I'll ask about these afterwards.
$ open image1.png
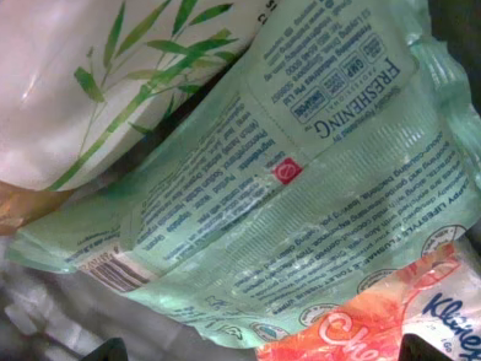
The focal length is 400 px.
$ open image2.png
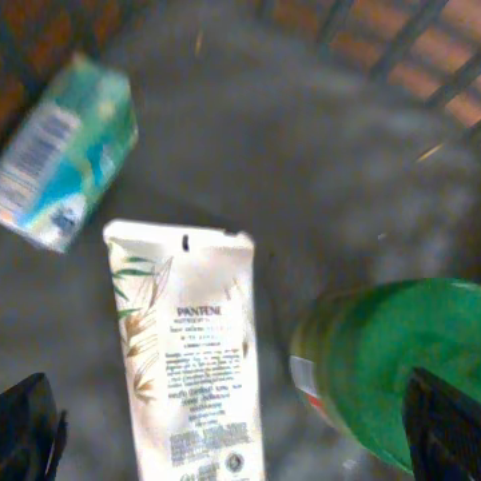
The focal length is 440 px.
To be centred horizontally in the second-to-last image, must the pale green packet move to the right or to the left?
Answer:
left
